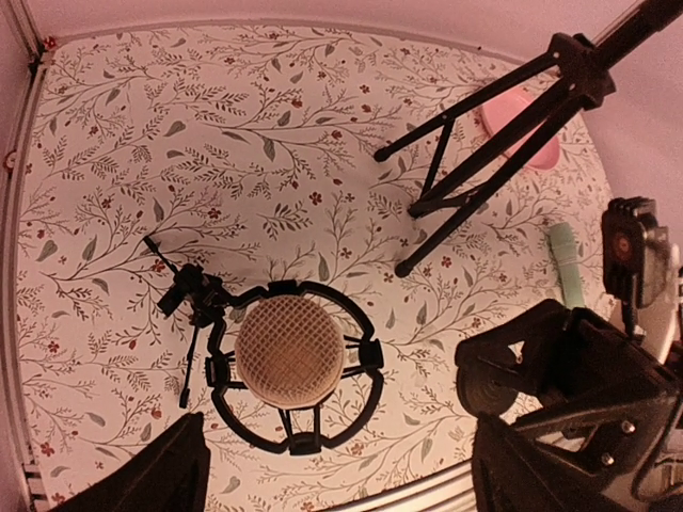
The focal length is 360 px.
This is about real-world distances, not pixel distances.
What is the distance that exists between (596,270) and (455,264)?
35.6 centimetres

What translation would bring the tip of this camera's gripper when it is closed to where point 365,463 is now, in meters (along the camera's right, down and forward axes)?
(0.032, 0.201, 0.291)

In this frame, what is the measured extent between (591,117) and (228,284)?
0.934 meters

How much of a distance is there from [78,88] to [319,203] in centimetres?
39.9

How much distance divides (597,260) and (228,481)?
726 millimetres

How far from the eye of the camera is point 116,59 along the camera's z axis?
0.426 metres

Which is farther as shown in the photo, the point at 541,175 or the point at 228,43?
the point at 541,175

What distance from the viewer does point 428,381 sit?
434 millimetres

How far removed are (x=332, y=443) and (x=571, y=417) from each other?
0.119m

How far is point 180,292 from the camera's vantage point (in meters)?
0.199

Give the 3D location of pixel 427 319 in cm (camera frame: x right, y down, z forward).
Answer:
(11.5, 8.8, 45.7)

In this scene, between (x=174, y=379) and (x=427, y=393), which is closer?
(x=174, y=379)

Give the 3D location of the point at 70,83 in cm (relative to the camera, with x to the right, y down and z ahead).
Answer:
(-39.3, -24.7, 39.5)

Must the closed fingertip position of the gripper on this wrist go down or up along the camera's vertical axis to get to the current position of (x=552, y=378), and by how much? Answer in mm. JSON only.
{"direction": "down", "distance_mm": 34}

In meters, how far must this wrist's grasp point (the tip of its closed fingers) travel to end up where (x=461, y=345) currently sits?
0.130

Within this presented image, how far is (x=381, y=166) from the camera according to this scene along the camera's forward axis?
498 mm

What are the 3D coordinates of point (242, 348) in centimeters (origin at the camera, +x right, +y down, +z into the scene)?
(-3.9, 3.9, 14.1)

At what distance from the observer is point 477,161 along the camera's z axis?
1.132ft

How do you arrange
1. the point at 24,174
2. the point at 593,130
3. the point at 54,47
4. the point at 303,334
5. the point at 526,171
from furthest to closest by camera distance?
the point at 593,130 > the point at 526,171 > the point at 54,47 > the point at 24,174 > the point at 303,334

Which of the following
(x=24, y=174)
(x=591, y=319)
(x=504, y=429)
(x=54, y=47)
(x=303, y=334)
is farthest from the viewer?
(x=54, y=47)

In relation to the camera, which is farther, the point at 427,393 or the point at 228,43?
the point at 228,43

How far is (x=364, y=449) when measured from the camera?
388 millimetres

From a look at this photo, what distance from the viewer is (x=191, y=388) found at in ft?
1.164

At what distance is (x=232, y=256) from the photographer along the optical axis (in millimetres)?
407

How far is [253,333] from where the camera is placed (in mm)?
140

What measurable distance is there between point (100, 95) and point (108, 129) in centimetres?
6.6

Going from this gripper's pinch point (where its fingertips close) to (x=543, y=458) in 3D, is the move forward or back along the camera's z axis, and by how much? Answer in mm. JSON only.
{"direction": "back", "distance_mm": 30}
